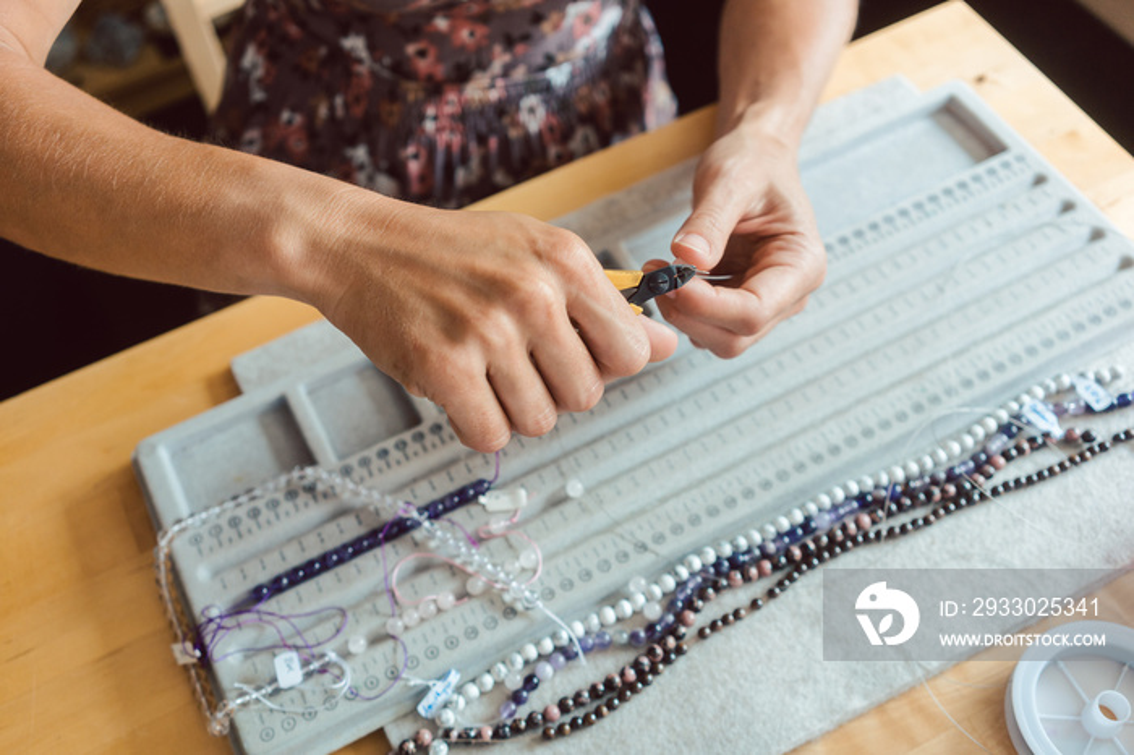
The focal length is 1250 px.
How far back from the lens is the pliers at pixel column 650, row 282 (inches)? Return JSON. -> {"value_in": 19}
